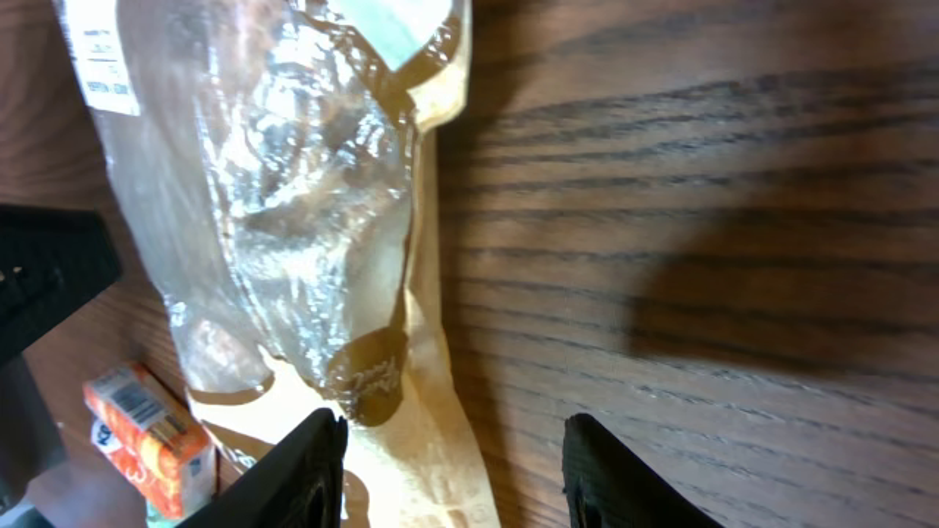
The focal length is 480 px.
- what sideways move puts the gripper in line with the bag at [294, 191]? Measure in m. Roughly is fine. Digits only. Positive means right.
= -0.03
- Given the gripper's current pointing direction, how far ahead of the fingertips is the orange box at [147, 431]? Measure in m. Roughly is fine. Digits only.
= 0.10
- teleop check: sideways distance from claw to the orange box at [147, 431]? Measure in m. Roughly is fine. Digits only. Use signs: + is right.
= -0.15
